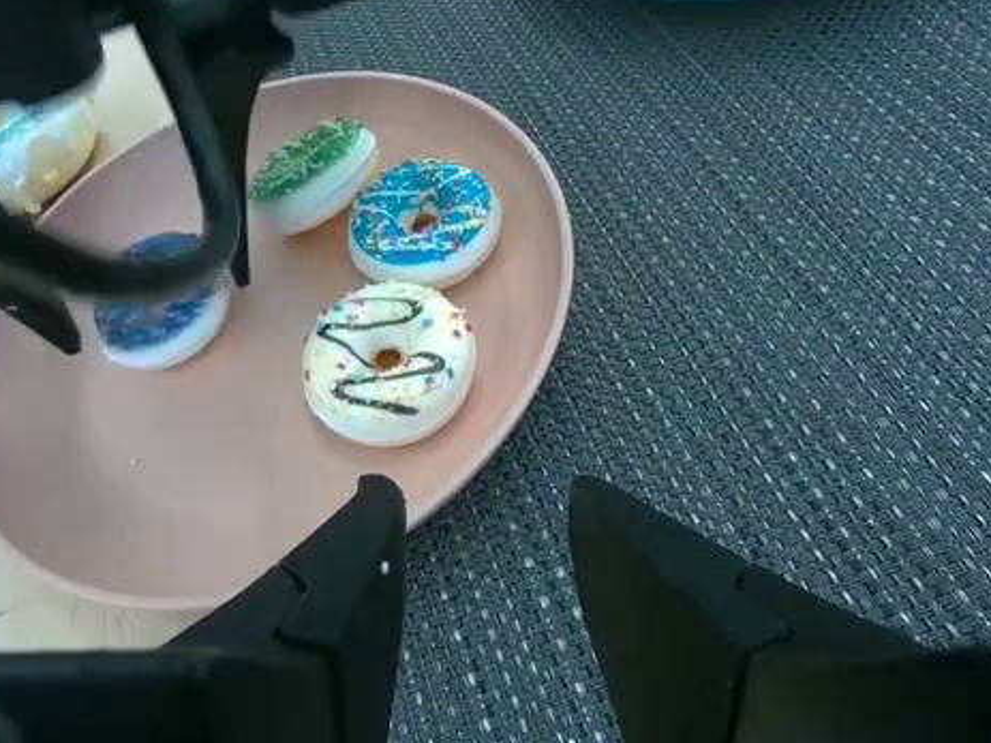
Tell me the distance from the camera to the pink plate @ (13,487).
[A] 0.12 metres
[B] 0.20 metres
Answer:
[B] 0.20 metres
left or right for the pink plate @ (13,487)
[A] left
[B] right
Answer:
[A] left
